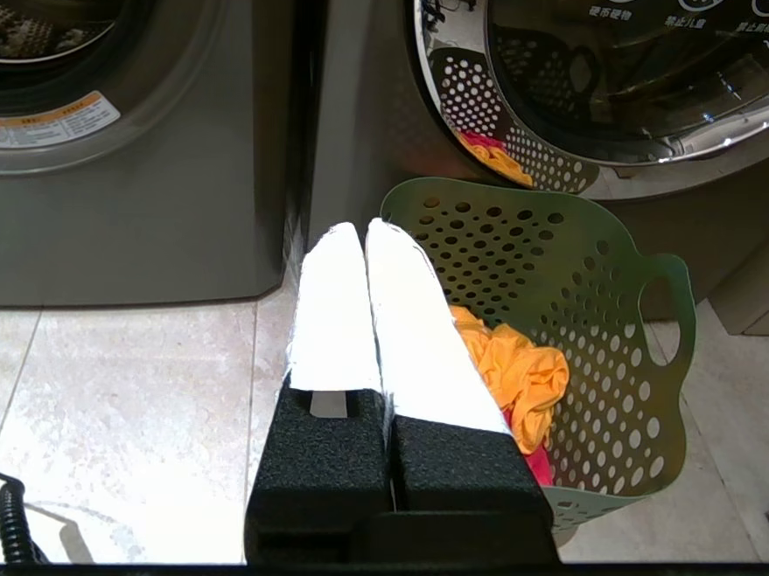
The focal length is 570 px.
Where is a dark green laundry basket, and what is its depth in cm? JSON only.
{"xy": [585, 296], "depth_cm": 70.5}
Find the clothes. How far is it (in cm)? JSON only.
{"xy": [519, 375], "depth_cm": 68.1}
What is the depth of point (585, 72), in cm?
57.6
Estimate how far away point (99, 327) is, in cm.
86.7
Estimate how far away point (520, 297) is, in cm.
80.5
